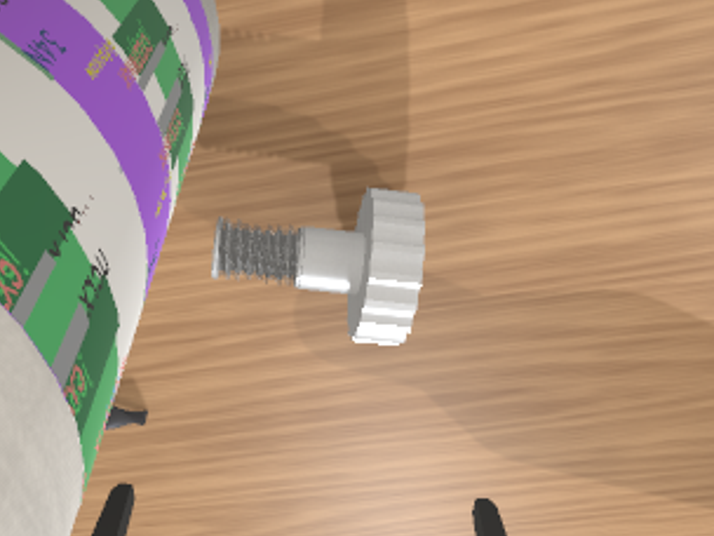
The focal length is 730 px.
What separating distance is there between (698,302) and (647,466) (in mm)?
72

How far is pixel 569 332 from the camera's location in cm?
22.4

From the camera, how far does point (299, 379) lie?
0.231 metres

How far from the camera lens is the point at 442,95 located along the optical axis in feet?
0.589

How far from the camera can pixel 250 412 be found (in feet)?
0.782

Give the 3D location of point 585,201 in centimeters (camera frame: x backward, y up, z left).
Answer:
(-19.8, 1.8, -6.0)

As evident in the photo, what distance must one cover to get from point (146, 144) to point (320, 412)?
0.156 m

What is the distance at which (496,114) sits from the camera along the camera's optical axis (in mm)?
183

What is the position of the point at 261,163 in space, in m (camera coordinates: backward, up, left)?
(-0.187, 0.027, 0.024)

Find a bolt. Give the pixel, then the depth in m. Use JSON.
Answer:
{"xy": [344, 262], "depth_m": 0.175}

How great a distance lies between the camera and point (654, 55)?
177 mm

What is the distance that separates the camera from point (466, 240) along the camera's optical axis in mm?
204

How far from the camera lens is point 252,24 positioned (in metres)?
0.168

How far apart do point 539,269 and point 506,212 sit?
0.072ft
